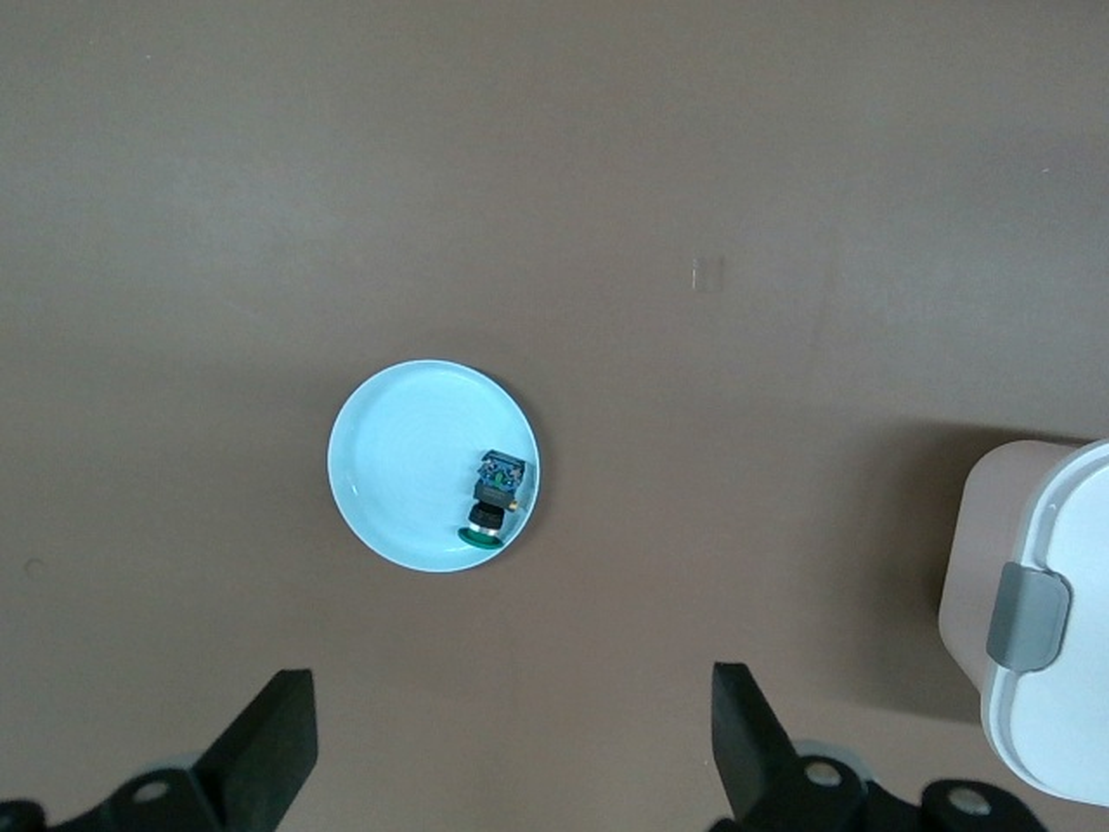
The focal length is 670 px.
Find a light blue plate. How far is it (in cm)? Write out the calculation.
Pixel: (413, 432)
Edges: (328, 466), (539, 466)
Size in the image = 539 − 328 = 211 px
Actual size ≈ 18.5 cm
Depth = focal length × actual size ÷ size in the image = 670 × 18.5 ÷ 211 = 58.7 cm
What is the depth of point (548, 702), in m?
0.61
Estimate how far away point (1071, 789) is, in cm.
44.0
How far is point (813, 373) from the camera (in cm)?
54.7
